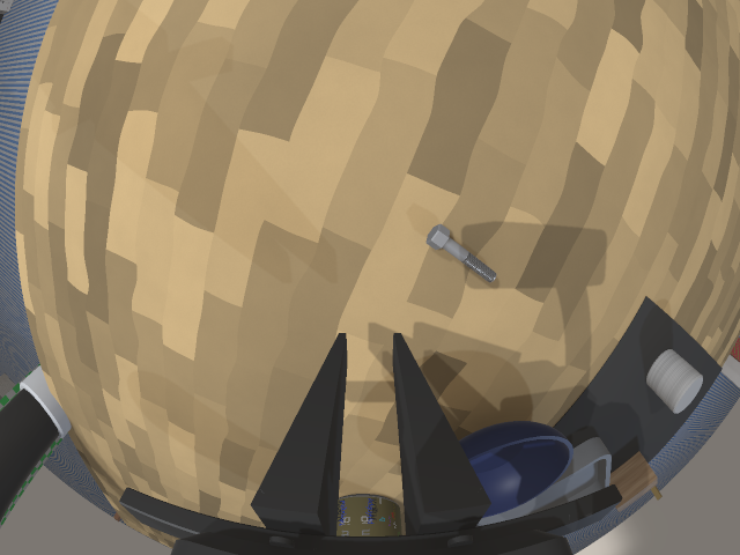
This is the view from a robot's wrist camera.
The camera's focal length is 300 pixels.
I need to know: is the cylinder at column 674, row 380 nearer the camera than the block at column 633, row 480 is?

Yes

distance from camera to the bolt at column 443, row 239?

Approximately 125 millimeters

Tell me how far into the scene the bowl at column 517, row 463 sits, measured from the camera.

Approximately 190 millimeters

